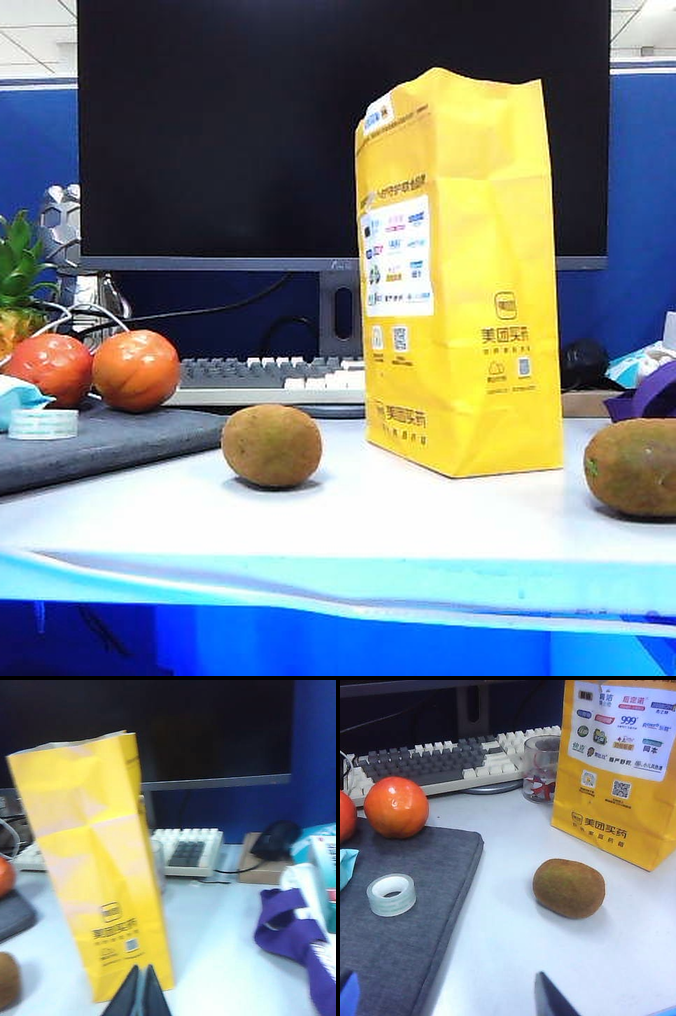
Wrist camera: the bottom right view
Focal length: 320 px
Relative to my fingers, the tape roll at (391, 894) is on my left.
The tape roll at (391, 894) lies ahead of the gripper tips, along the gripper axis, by 20.3 centimetres.
